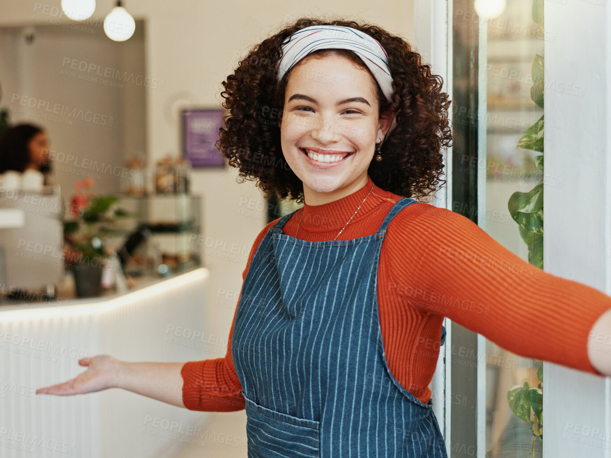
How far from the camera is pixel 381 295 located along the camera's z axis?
1037 mm

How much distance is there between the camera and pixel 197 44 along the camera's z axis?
548 centimetres

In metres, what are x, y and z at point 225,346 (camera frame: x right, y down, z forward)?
(-0.59, 0.87, 5.04)

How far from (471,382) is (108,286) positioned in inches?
78.7

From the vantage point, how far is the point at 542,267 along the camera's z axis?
1143 millimetres

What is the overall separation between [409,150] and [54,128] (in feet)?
19.9

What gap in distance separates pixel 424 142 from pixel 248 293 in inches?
16.9

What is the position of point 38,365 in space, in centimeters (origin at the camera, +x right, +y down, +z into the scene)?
(-107, 55, 272)

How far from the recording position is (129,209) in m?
4.05

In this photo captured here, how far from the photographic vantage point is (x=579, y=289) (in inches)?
30.5

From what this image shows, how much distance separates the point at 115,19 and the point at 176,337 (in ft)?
6.21

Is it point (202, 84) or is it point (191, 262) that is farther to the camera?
point (202, 84)

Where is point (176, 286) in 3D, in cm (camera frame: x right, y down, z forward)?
(-74, 33, 388)

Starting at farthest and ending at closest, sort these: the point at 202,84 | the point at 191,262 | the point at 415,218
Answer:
the point at 202,84 > the point at 191,262 > the point at 415,218

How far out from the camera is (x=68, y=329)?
2.77m

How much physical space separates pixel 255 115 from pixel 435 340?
0.57m

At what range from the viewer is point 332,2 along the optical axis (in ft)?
17.7

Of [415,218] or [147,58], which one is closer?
[415,218]

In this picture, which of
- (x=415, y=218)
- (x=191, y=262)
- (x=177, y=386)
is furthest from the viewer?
(x=191, y=262)

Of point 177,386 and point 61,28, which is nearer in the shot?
point 177,386

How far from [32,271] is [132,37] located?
13.2 ft

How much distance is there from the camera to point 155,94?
18.2 ft

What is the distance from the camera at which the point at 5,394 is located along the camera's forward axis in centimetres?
266
